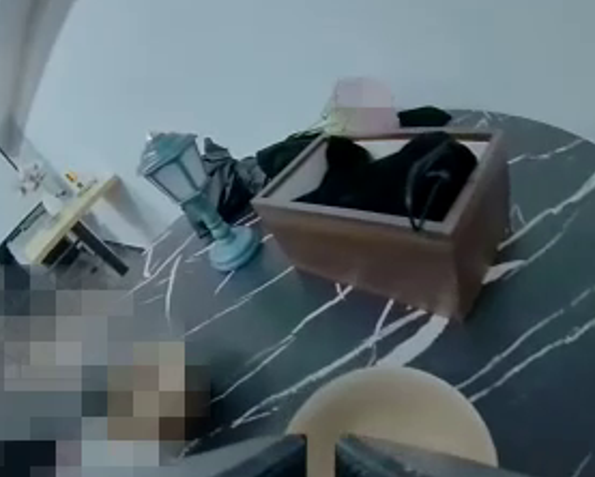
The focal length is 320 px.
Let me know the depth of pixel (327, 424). Roughly 17.8 cm.
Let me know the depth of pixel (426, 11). Roughly 41.1 cm.
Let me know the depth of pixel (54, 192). Roughly 178.4 cm.
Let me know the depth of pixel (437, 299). Roughly 22.7 cm.
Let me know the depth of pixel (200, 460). Roughly 7.3 cm.
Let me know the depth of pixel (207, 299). Roughly 40.3 cm.
